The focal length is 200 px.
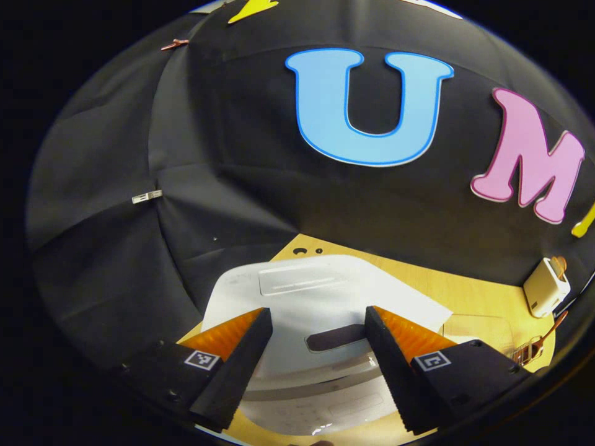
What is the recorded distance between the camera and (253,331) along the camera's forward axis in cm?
11.0

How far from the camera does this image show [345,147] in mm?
385

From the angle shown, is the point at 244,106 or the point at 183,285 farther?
the point at 183,285

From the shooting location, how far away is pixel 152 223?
544 millimetres

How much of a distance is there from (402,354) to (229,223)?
0.694 metres

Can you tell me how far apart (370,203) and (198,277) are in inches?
27.25

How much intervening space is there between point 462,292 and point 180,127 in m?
1.074

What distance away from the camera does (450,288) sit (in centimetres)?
44.9

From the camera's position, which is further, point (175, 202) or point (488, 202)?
point (175, 202)

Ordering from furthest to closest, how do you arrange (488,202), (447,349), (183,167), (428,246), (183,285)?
(183,285)
(183,167)
(428,246)
(488,202)
(447,349)

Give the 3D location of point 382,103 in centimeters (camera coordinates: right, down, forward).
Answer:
(15.3, -26.5, 29.1)

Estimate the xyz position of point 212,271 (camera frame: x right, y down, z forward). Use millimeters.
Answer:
(-344, 213, 729)

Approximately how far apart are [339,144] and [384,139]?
0.097 m

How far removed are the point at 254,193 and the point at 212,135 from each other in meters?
0.256

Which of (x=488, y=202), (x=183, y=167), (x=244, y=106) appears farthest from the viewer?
(x=183, y=167)

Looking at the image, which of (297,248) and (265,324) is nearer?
(265,324)

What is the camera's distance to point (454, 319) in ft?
1.087

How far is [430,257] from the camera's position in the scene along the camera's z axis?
48.5 cm

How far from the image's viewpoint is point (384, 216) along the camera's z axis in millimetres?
469

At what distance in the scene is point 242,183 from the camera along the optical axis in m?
0.601

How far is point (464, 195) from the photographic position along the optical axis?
1.053ft

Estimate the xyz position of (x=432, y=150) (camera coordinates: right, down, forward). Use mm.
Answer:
(261, -169, 303)

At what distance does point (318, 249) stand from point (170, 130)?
0.689m
